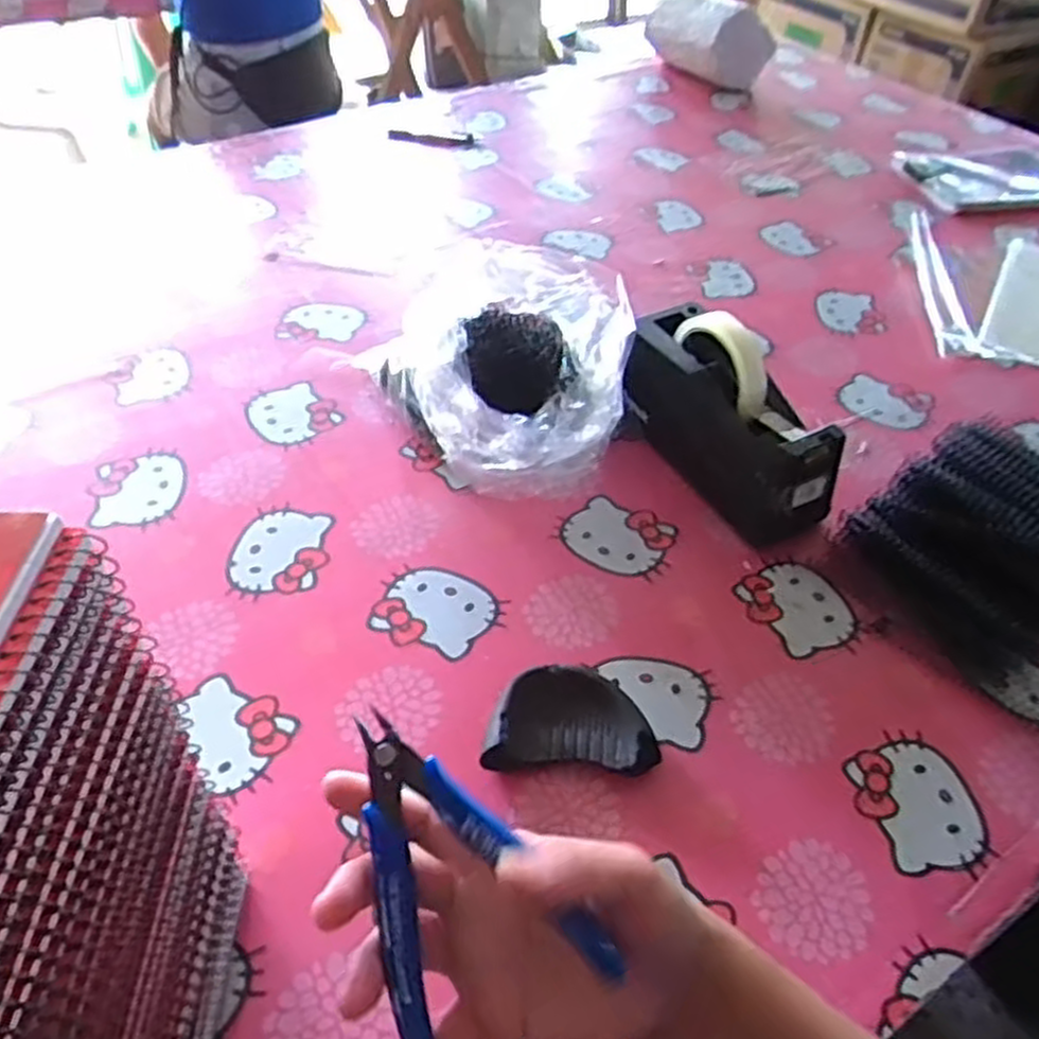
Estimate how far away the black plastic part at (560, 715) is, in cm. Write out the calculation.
Opposite edges: (481, 753), (662, 758)
True span ≈ 11.5 cm
Span in the image = √((662 − 481)² + (758 − 753)²) = 181 px
Focal length ≈ 820 px
Distance = focal length × true span / span in the image = 820 × 11.5 / 181 = 52.1 cm
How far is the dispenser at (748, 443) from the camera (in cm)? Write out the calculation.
Opposite edges: (638, 320), (824, 519)
True span ≈ 22.1 cm
Span in the image = √((824 − 638)² + (519 − 320)²) = 272 px
Distance = focal length × true span / span in the image = 820 × 22.1 / 272 = 66.6 cm
